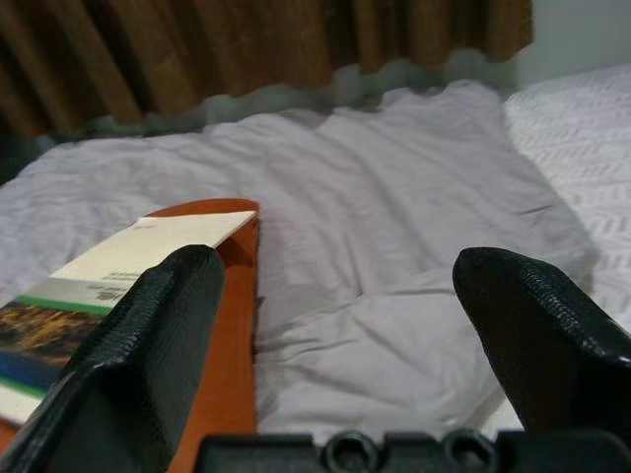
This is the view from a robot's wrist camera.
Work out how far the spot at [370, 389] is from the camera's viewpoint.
Roughly 316 millimetres.
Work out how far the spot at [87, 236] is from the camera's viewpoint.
Roughly 751 millimetres.
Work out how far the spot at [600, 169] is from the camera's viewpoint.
Roughly 617 millimetres.
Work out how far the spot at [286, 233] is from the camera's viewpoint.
Roughly 638 millimetres.
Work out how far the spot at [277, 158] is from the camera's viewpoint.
Roughly 868 millimetres.
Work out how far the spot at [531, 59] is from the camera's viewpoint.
Roughly 933 millimetres.
